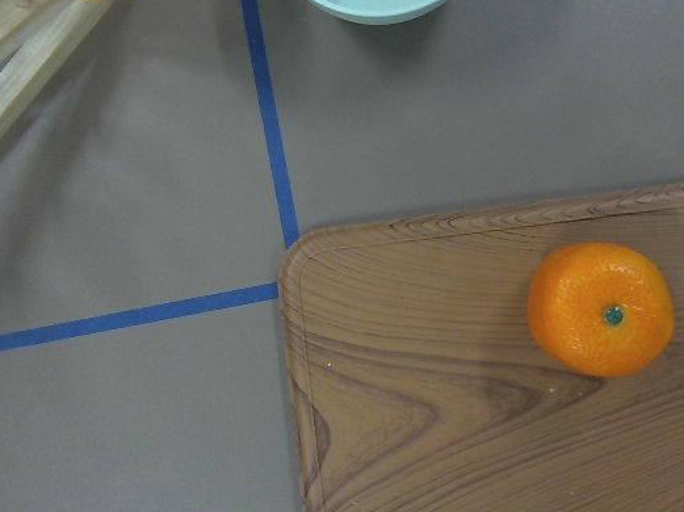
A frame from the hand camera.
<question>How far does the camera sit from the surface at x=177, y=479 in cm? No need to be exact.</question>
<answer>38 cm</answer>
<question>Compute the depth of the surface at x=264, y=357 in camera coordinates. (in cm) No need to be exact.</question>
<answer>38 cm</answer>
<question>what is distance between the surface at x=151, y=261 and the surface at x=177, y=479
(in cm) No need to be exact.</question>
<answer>13 cm</answer>
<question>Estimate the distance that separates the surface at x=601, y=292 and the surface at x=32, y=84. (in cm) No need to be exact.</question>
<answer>35 cm</answer>
